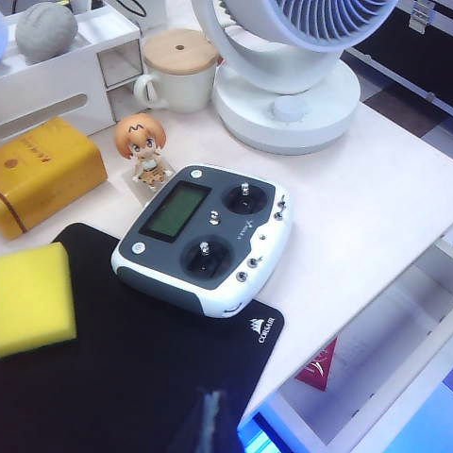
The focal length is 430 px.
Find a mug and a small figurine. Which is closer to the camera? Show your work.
Mug: pixel (180, 93), depth ~ 59.8 cm
Small figurine: pixel (141, 137), depth ~ 46.9 cm
Comparison: 46.9 < 59.8
Closer to the camera: small figurine
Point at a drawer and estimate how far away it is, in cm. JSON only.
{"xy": [400, 346], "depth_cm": 60.2}
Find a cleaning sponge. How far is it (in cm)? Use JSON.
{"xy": [31, 310], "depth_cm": 39.7}
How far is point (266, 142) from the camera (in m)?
0.571
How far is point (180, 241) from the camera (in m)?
0.432
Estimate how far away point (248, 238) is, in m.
0.430
